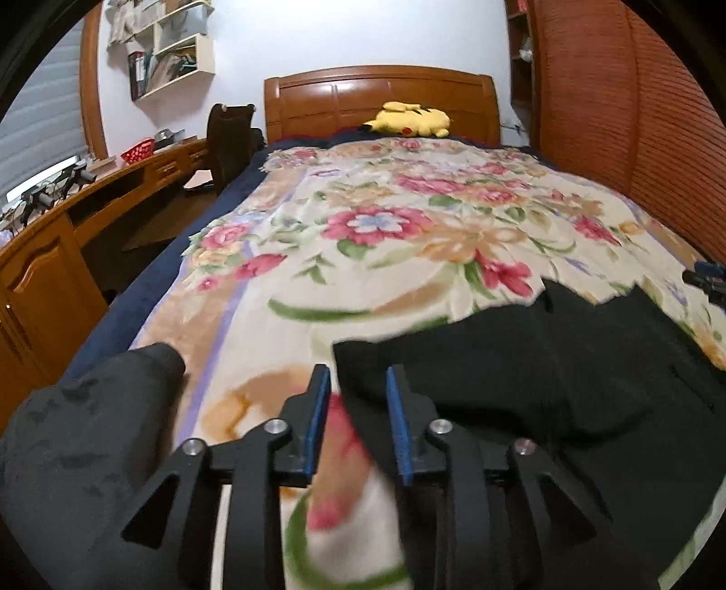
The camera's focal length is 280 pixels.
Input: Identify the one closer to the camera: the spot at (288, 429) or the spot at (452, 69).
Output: The spot at (288, 429)
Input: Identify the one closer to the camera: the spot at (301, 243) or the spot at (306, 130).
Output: The spot at (301, 243)
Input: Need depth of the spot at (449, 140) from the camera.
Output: 1.22 m
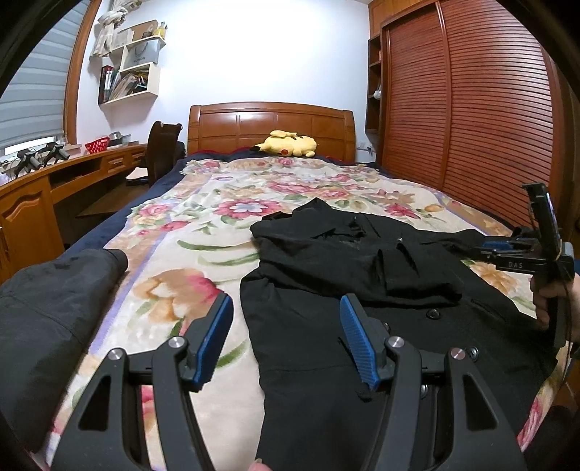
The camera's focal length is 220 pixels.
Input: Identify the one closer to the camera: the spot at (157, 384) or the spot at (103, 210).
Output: The spot at (157, 384)
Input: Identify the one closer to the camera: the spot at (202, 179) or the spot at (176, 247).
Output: The spot at (176, 247)
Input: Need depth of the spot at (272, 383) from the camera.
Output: 0.18 m
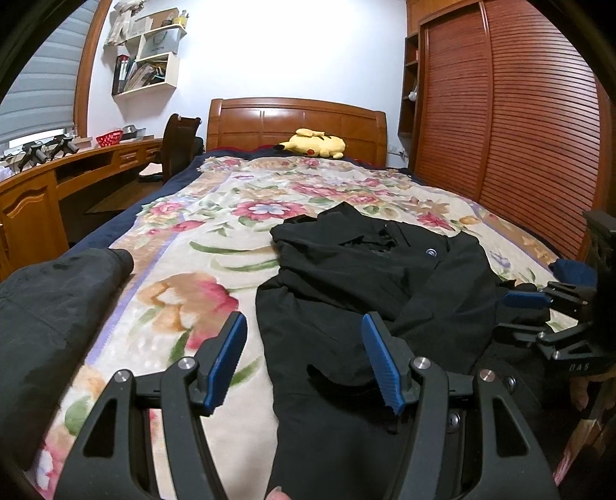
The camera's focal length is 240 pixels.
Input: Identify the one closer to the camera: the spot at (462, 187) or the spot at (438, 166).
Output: The spot at (462, 187)
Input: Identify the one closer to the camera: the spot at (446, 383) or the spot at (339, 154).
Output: The spot at (446, 383)
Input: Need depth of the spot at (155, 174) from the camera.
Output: 1.18 m
